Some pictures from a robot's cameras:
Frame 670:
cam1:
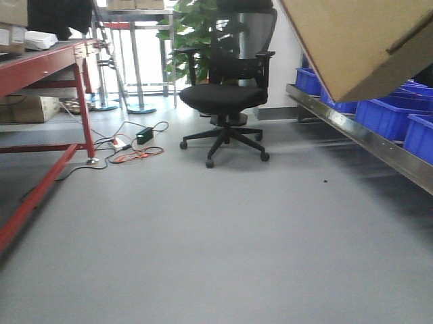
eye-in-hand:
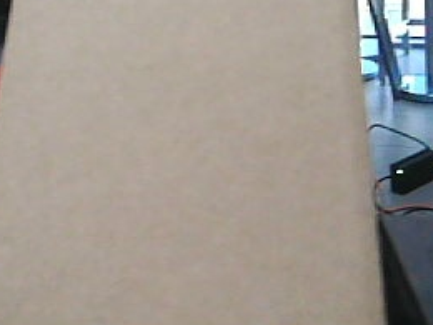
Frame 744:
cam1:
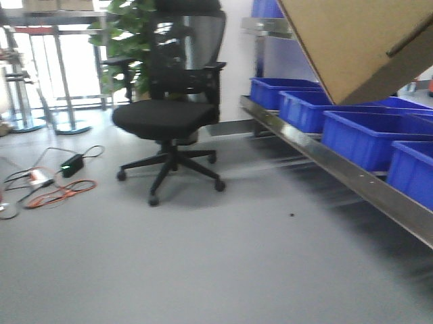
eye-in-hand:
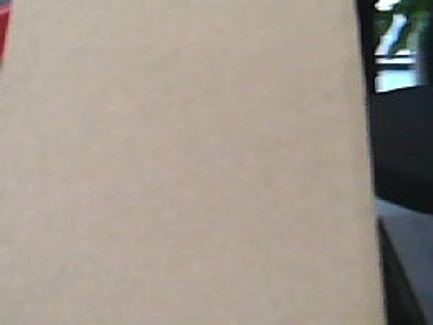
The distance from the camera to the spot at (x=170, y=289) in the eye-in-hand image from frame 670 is 8.6 cm.
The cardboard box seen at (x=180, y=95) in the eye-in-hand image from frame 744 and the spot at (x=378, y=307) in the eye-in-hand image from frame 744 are 3.1 cm apart.
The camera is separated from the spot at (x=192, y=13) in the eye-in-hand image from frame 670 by 9.2 cm.
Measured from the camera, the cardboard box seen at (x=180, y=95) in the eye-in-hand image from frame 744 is 9.4 cm away.
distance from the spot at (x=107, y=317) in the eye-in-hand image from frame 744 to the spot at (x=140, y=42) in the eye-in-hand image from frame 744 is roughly 3.1 cm
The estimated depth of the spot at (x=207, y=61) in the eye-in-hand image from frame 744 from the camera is 9.5 cm.
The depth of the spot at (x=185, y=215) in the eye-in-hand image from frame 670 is 8.7 cm.
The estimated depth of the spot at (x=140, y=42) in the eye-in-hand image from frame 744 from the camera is 9.5 cm.
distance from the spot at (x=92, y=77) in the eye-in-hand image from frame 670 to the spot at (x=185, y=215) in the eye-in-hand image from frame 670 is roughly 1.9 cm
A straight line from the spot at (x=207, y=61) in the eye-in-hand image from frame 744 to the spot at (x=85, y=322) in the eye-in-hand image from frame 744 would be 3.2 cm long.
